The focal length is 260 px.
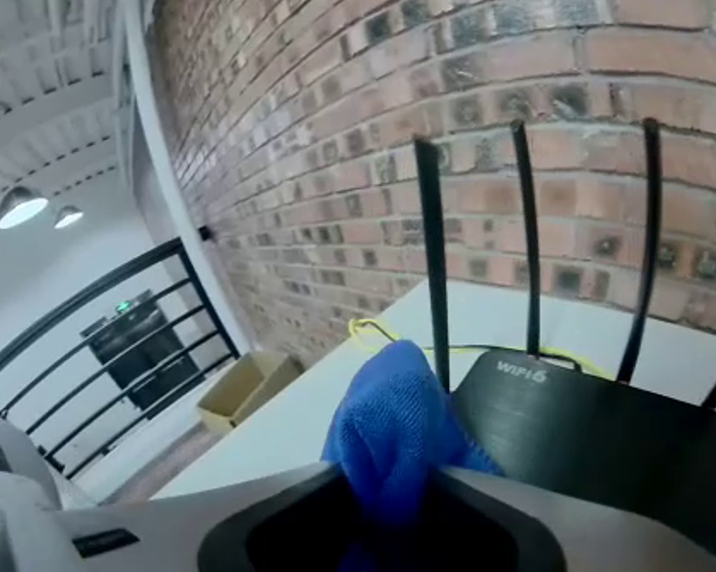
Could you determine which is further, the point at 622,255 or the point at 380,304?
the point at 380,304

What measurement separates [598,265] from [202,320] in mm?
1869

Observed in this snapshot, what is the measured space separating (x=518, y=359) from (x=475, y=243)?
0.872 ft

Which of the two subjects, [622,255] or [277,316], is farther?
[277,316]

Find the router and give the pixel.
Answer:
[639, 453]

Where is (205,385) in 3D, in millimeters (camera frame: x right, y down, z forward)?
(-1025, 617, 1524)

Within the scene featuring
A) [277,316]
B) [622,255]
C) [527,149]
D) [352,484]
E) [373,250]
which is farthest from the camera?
[277,316]

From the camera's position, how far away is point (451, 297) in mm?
414

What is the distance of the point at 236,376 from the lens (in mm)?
1307

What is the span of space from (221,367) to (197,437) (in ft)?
1.585

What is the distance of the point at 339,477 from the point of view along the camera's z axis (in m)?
0.078

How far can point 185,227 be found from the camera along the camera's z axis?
1.213 metres

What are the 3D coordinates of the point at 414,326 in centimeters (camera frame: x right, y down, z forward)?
(8.1, 5.8, 36.3)

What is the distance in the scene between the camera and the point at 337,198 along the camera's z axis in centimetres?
60.9

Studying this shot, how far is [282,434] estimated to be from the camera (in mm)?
241

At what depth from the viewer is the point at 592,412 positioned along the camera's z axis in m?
0.123

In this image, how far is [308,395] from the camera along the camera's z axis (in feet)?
0.941

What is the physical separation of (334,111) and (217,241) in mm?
1208

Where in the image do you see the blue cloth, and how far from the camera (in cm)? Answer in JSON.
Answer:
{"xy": [392, 408], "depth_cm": 8.3}
